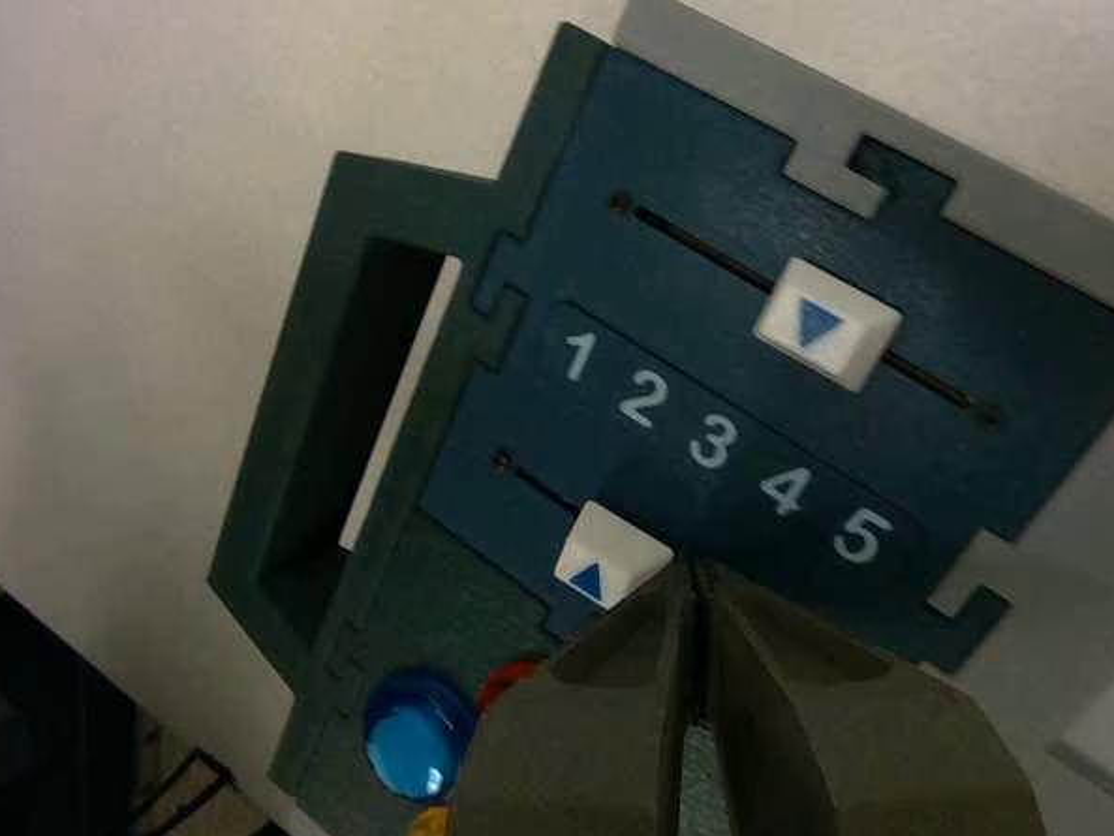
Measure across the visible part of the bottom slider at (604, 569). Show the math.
Real size ~ 1.6 cm
Opposite edges: (586, 600), (632, 525)
Apparent size = sqrt((632 - 586)**2 + (600 - 525)**2) = 88 px
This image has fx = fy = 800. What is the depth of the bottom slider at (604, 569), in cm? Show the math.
Distance from the camera = focal length * real size / apparent size = 800 * 1.6 / 88 = 14.5 cm
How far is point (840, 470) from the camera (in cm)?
13.6
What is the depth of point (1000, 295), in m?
0.12
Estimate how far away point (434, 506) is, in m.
0.17
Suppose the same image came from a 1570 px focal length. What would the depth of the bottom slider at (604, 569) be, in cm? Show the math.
Distance from the camera = focal length * real size / apparent size = 1570 * 1.6 / 88 = 28.5 cm
